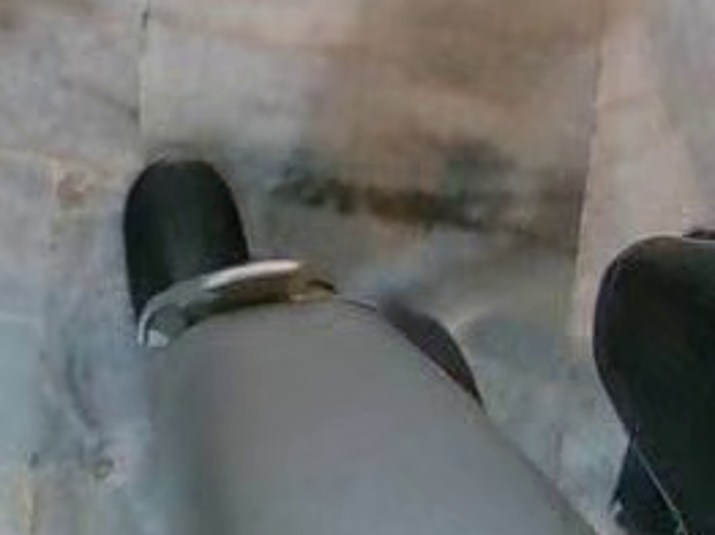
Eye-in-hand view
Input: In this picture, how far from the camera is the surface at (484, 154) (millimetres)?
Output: 681
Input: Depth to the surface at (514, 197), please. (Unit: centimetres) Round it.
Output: 69
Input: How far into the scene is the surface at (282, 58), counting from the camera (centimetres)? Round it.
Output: 65
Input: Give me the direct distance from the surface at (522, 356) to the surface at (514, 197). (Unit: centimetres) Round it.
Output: 10
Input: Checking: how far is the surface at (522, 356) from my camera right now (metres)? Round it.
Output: 0.70
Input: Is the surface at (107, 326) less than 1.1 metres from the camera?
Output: yes
